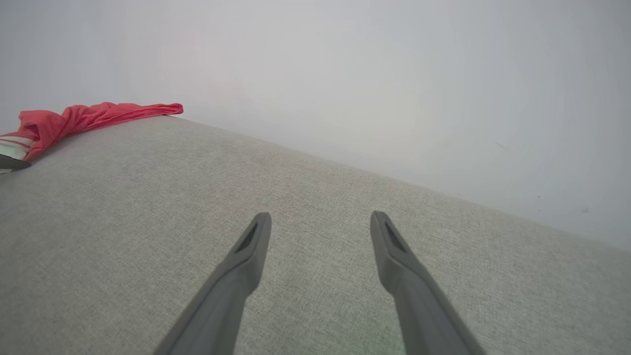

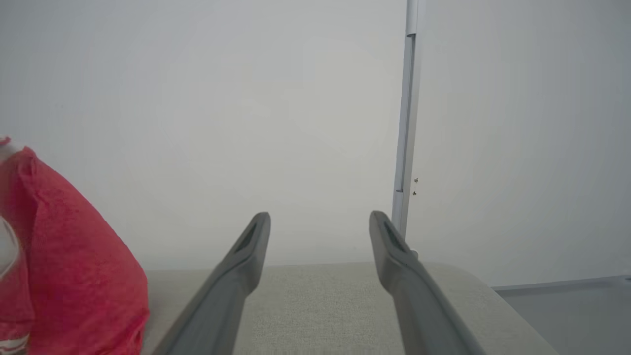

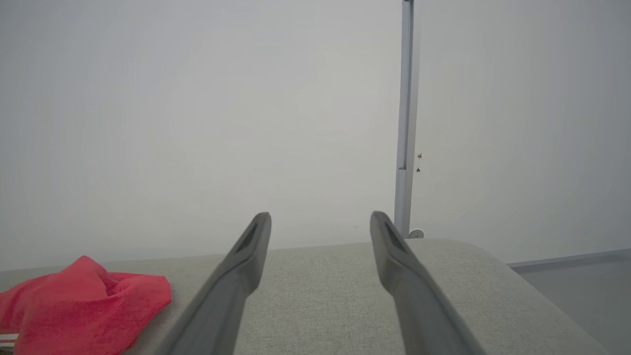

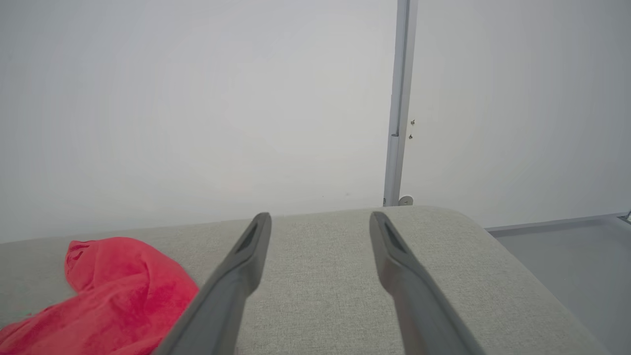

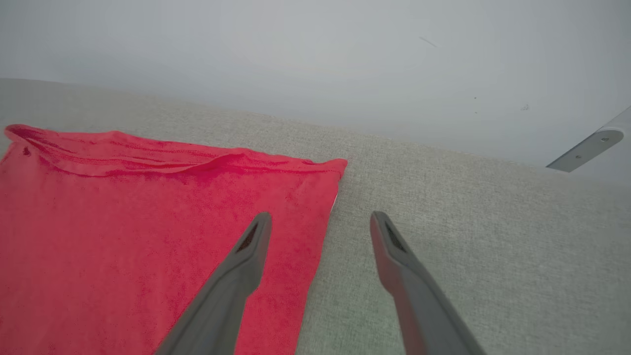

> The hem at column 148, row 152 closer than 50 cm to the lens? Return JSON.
{"value": true}
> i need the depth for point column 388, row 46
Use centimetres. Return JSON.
{"value_cm": 29.7}
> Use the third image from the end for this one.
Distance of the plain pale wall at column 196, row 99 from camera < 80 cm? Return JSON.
{"value": true}
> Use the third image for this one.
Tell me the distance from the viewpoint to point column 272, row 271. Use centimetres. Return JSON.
{"value_cm": 40.1}
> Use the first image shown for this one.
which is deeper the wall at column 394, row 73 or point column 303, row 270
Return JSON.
{"value": "wall at column 394, row 73"}
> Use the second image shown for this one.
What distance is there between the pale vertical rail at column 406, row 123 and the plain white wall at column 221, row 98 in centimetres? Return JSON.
{"value_cm": 45.4}
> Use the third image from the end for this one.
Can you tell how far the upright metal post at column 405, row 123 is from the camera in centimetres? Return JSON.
{"value_cm": 60.7}
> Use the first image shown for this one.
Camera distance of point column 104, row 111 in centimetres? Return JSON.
{"value_cm": 42.2}
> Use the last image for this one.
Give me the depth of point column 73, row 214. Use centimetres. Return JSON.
{"value_cm": 23.4}
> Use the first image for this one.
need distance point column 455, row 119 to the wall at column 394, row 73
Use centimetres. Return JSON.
{"value_cm": 11.6}
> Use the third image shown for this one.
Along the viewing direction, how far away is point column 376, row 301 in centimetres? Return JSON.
{"value_cm": 32.6}
